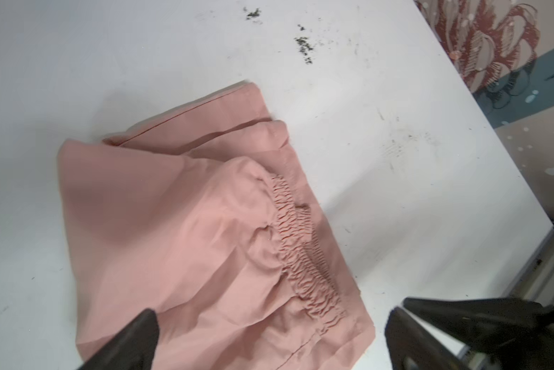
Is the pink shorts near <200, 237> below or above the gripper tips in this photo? above
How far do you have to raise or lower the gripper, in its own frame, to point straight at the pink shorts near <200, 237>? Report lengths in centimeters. 6.4 down
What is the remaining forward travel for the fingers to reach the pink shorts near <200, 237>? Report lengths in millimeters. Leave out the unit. 129
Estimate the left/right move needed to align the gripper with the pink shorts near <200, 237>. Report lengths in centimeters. 6.8 to the left
